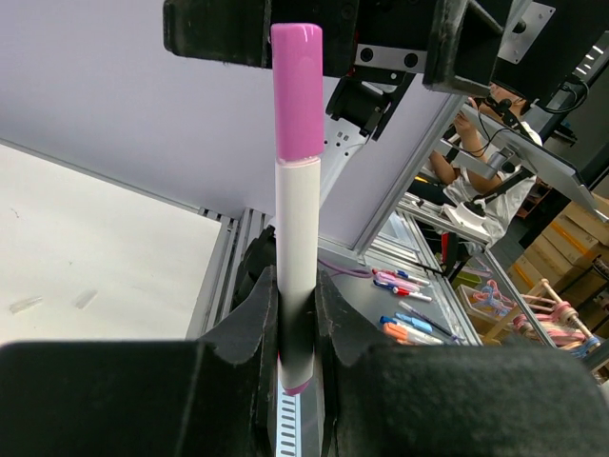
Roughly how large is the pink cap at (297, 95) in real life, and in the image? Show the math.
True span ~ 3.1 cm
Endpoints: (296, 24), (299, 159)
Span in the image = sqrt((299 - 296)**2 + (159 - 24)**2) = 135 px
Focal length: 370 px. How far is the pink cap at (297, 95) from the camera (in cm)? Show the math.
Depth = focal length * true span / span in the image = 370 * 3.1 / 135 = 8.5 cm
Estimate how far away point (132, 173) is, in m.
0.811
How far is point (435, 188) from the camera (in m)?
1.557
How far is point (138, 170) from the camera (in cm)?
80.9
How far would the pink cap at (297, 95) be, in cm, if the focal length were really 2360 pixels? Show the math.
Depth = focal length * true span / span in the image = 2360 * 3.1 / 135 = 54.2 cm
